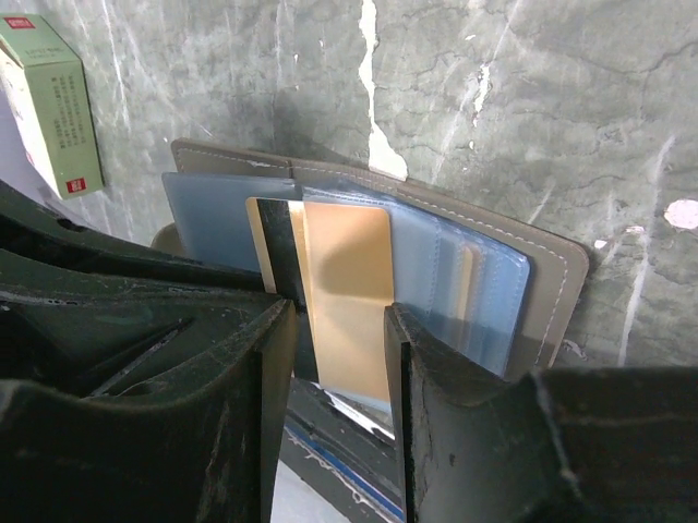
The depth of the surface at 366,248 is 14.1 cm.
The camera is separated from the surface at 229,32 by 15.8 cm.
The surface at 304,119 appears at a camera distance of 15.1 cm.
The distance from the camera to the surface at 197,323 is 15.2 cm.
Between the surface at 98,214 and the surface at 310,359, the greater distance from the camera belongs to the surface at 98,214.
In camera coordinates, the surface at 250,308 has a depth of 16.0 cm.
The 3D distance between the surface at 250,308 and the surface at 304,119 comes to 7.2 cm.
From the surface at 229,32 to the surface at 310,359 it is 13.2 cm.
